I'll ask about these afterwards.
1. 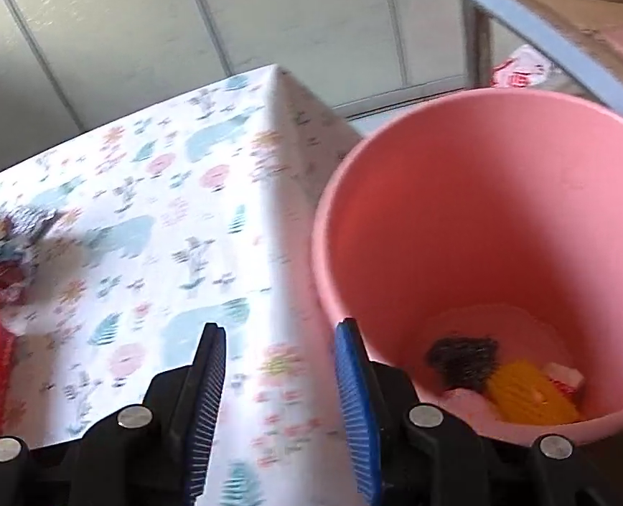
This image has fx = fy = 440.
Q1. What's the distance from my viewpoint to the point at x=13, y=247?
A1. The distance between the lens and the point at x=13, y=247 is 24.8cm.

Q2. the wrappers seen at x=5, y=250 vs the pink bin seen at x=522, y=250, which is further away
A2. Of the wrappers seen at x=5, y=250 and the pink bin seen at x=522, y=250, the one sitting further away is the pink bin.

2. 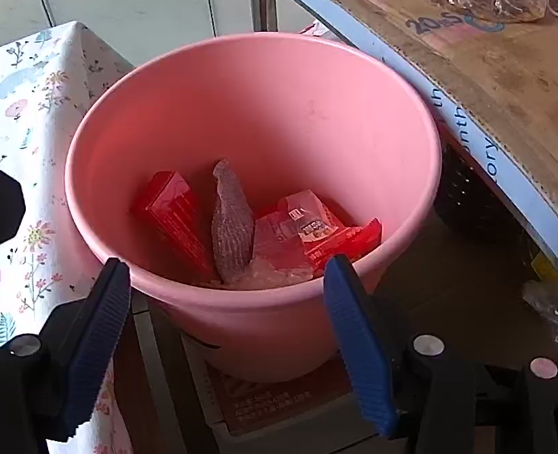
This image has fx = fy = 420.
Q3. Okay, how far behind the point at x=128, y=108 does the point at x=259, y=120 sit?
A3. In this image, the point at x=259, y=120 is behind the point at x=128, y=108 by roughly 7.7cm.

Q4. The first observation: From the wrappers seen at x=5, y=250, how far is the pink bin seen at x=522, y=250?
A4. distance from the wrappers seen at x=5, y=250 to the pink bin seen at x=522, y=250 is roughly 39.6cm

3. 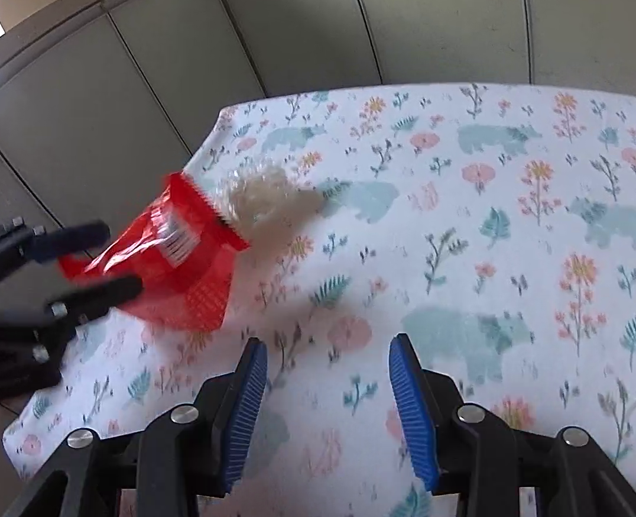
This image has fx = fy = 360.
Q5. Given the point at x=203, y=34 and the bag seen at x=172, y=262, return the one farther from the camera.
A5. Of the two, the point at x=203, y=34 and the bag seen at x=172, y=262, the farther is the point at x=203, y=34.

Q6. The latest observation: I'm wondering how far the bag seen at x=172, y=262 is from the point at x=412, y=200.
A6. In the real scene, the point at x=412, y=200 and the bag seen at x=172, y=262 are separated by 15.4cm, point to point.

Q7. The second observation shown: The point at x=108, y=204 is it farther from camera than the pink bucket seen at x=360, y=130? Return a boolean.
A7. false

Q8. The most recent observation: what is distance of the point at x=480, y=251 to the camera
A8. The point at x=480, y=251 appears at a camera distance of 19.2cm.

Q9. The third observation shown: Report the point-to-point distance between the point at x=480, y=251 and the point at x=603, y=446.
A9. The 3D distance between the point at x=480, y=251 and the point at x=603, y=446 comes to 12.6cm.

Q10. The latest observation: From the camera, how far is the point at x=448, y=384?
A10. The point at x=448, y=384 lies at roughly 9.1cm from the camera.

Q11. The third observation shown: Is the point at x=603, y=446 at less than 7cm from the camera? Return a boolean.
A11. false

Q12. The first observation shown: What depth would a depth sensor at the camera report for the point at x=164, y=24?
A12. From the look of it, the point at x=164, y=24 is 81.6cm from the camera.

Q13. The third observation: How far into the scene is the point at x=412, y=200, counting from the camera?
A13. The point at x=412, y=200 appears at a camera distance of 23.3cm.

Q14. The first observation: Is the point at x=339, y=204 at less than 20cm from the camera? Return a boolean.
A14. false

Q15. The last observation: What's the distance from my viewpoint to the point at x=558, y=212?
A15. The point at x=558, y=212 is at a depth of 18.8cm.

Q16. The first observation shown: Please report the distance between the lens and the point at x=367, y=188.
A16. Measured from the camera, the point at x=367, y=188 is 26.2cm away.

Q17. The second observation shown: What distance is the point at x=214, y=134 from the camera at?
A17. From the look of it, the point at x=214, y=134 is 35.7cm from the camera.

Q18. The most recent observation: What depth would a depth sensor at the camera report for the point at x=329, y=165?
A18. The photo places the point at x=329, y=165 at a depth of 28.4cm.

